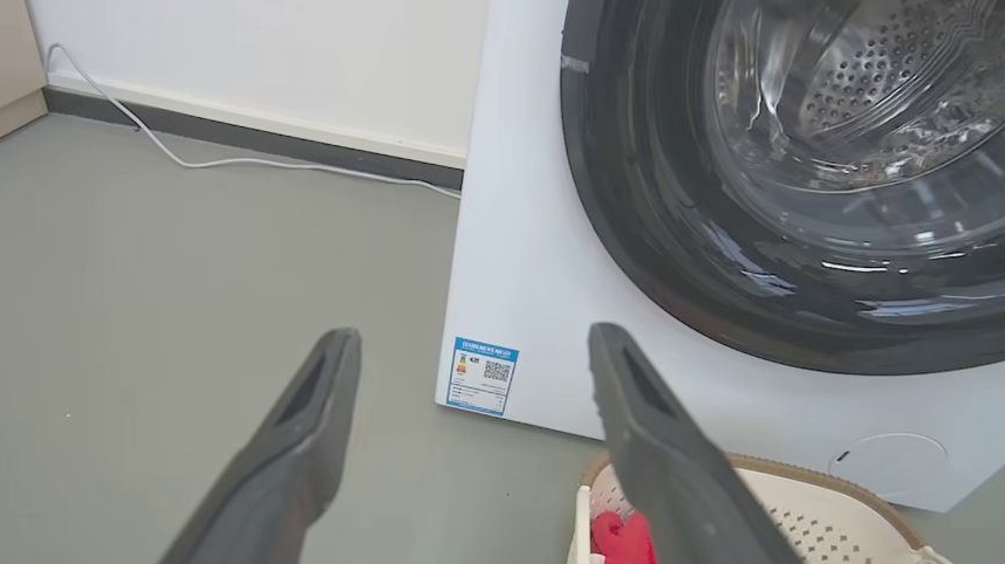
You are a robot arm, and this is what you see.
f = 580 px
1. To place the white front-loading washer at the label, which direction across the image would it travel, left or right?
Left.
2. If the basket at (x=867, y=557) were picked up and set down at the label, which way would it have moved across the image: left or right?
Left.
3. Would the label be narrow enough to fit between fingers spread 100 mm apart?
Yes.
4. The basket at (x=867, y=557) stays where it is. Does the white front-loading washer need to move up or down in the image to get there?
Down.
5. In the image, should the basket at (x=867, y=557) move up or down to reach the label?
Up.
